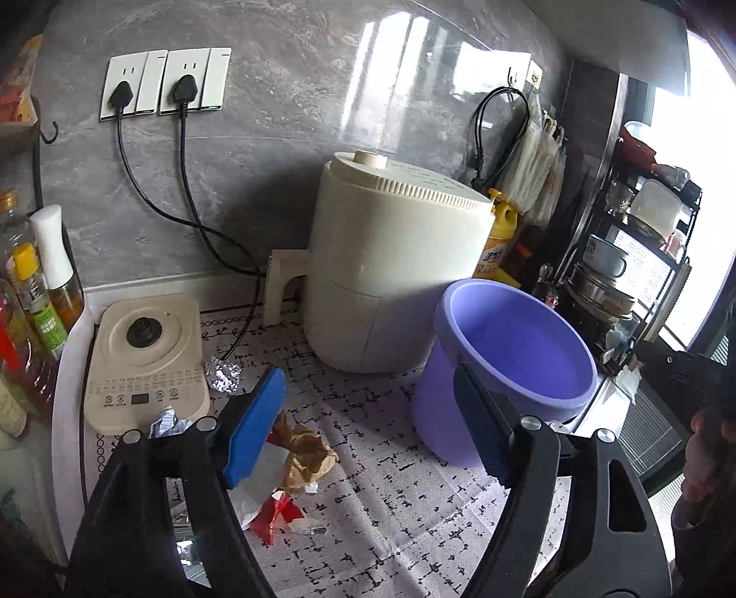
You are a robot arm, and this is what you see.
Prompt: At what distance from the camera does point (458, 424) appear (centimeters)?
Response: 24.8 centimeters

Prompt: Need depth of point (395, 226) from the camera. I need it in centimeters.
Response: 25.8 centimeters

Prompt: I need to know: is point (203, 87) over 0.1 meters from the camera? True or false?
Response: true

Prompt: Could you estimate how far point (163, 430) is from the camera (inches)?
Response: 7.3 inches

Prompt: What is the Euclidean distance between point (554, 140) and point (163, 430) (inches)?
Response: 34.7 inches

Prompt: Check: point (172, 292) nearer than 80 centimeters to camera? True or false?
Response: true

